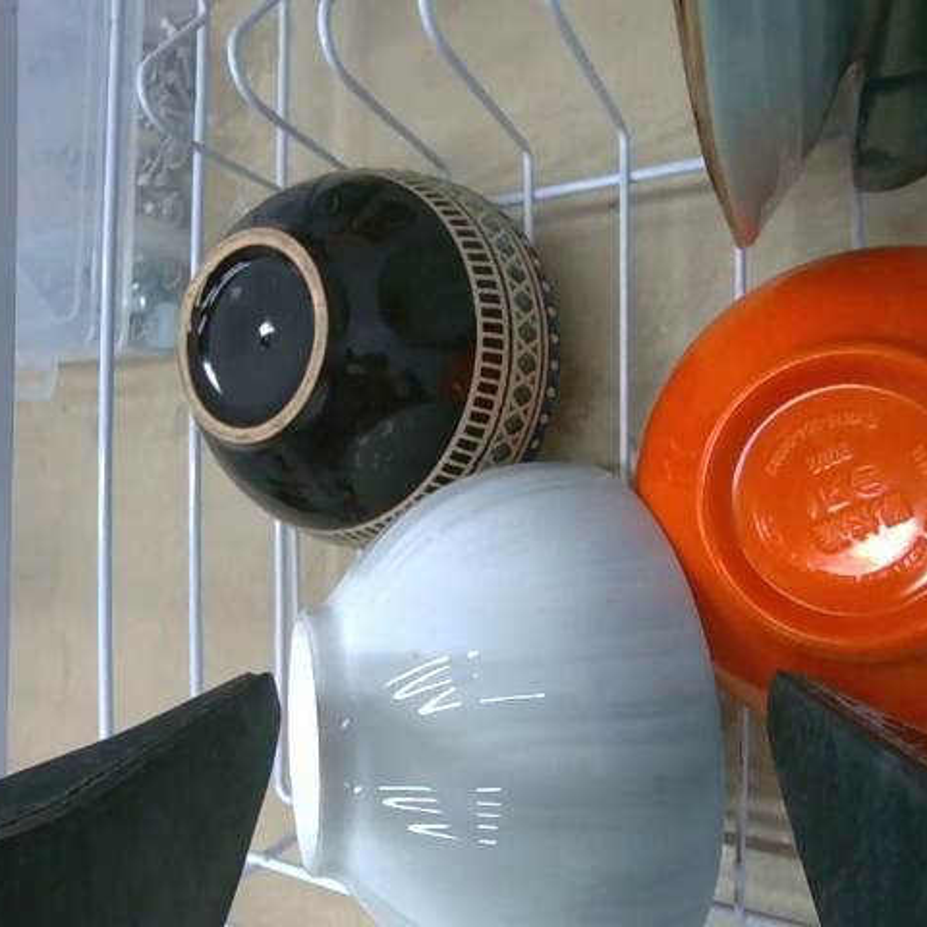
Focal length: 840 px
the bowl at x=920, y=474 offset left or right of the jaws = Right by 65 mm.
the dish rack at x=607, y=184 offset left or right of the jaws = Right by 28 mm.
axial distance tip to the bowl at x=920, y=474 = 14 mm.
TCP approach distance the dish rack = 158 mm.
